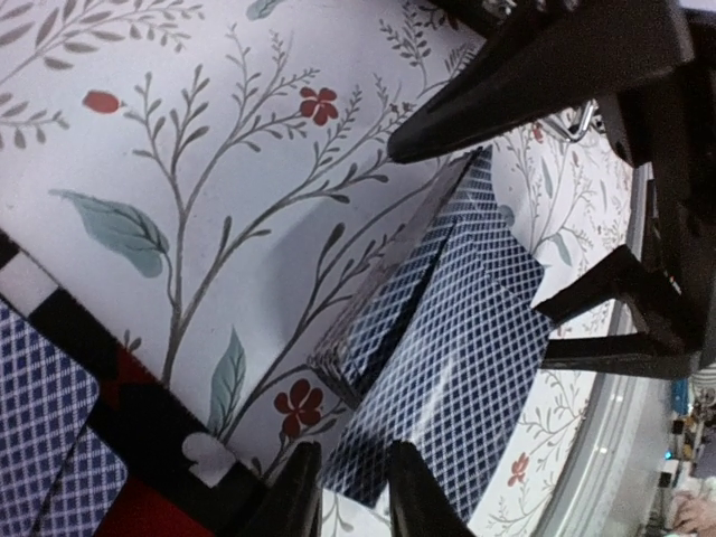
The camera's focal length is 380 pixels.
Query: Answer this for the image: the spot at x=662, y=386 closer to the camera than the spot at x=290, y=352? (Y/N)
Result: N
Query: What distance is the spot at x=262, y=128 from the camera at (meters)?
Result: 0.097 meters
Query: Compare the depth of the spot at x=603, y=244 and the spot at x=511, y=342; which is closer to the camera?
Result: The spot at x=511, y=342
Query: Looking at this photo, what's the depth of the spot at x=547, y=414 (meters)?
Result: 0.178 meters
